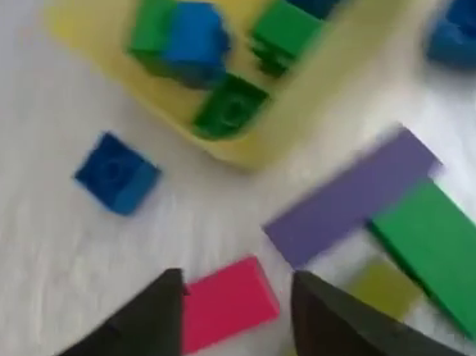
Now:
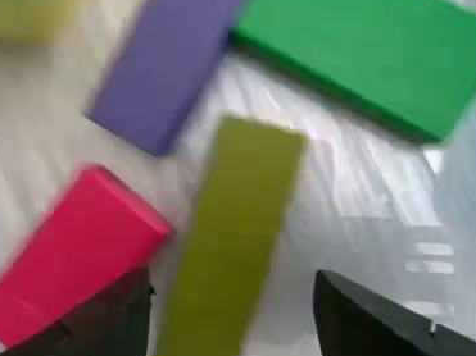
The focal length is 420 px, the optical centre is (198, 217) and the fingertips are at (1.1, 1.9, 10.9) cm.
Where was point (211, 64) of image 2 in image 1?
[349, 232]
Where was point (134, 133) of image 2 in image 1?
[286, 251]
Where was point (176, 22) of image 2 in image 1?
[338, 202]
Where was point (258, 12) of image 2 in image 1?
[387, 218]
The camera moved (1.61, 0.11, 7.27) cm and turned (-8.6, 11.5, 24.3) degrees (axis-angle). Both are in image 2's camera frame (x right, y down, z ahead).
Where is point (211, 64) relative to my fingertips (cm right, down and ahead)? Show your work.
In image 1: (349, 232)
Lens distortion: small
Corrected for the turn = (349, 232) rotated by (8.6, -11.5, -24.3) degrees = (243, 127)
Disparity in y = 127 - 64 = 63 px
Pixels from centre = 127 - 217 = -90 px
Depth = (focal length * move down - pixels from centre * move ahead) / disparity = (420 * 0.11 - (-90) * 7.27) / 63 = (46.2 - (-654.3)) / 63 = 700.5 / 63 = 11.1 cm
Right of the camera = (x - centre x) * depth / focal length = (211 - 198) * 11.1 / 420 = 0.3 cm
Down from the camera = (y - centre y) * depth / focal length = (64 - 217) * 11.1 / 420 = -4.0 cm
From the fingertips = (right, down, depth) - fingertips = (0.3, -4.0, 11.1) - (1.1, 1.9, 10.9) = (-0.8, -5.9, 0.2) cm
Between the fingers? no
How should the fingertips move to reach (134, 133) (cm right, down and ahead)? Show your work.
In image 1: (286, 251)
Lens distortion: small
Corrected for the turn = (286, 251) rotated by (8.6, -11.5, -24.3) degrees = (196, 168)
Disparity in x = 196 - 134 = 62 px
Pixels from centre = 196 - 198 = -2 px
Depth = (focal length * move right - pixels from centre * move ahead) / disparity = (420 * 1.61 - (-2) * 7.27) / 62 = (676.2 - (-14.54)) / 62 = 690.74 / 62 = 11.1 cm
Right of the camera = (x - centre x) * depth / focal length = (134 - 198) * 11.1 / 420 = -1.7 cm
Down from the camera = (y - centre y) * depth / focal length = (133 - 217) * 11.1 / 420 = -2.2 cm
From the fingertips = (right, down, depth) - fingertips = (-1.7, -2.2, 11.1) - (1.1, 1.9, 10.9) = (-2.8, -4.1, 0.2) cm
Between the fingers? no
